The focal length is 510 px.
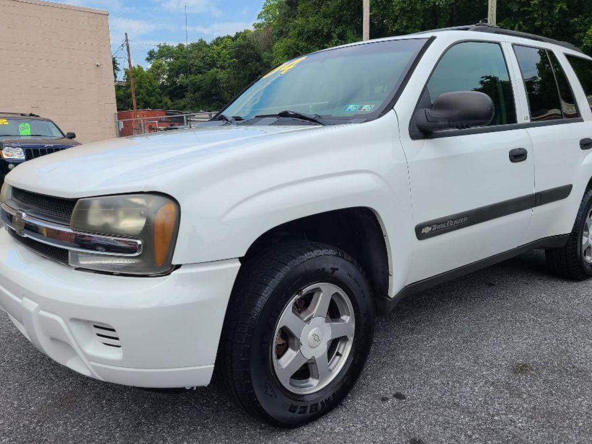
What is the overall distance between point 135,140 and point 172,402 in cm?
128

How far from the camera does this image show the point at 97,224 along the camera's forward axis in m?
1.80

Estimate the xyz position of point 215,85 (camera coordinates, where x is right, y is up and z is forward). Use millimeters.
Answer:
(-10627, 18068, 68274)

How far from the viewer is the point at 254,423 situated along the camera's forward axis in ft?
7.10

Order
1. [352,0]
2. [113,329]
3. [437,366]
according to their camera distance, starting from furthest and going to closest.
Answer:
[352,0], [437,366], [113,329]

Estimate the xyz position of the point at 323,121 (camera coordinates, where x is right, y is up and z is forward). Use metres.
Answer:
(0.14, 0.49, 2.50)

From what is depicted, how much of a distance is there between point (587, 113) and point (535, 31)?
2934 cm

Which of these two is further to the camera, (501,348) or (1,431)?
(501,348)

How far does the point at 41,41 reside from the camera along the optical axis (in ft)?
62.9

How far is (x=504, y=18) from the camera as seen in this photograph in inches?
1197

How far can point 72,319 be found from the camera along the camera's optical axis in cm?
180

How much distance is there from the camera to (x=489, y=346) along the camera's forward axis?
2.81 metres

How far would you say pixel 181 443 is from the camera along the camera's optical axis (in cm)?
205

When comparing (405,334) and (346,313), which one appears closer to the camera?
(346,313)

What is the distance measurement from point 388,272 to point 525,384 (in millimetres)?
844

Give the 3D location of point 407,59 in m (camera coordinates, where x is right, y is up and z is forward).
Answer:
(0.59, 0.85, 2.67)

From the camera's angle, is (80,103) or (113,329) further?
(80,103)

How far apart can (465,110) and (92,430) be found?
2.12 m

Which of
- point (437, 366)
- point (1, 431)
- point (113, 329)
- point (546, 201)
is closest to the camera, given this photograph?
point (113, 329)

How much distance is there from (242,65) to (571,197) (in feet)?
186

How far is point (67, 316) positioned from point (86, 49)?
21.1 meters

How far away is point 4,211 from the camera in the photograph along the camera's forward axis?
2518mm

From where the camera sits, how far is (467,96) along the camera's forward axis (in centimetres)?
231
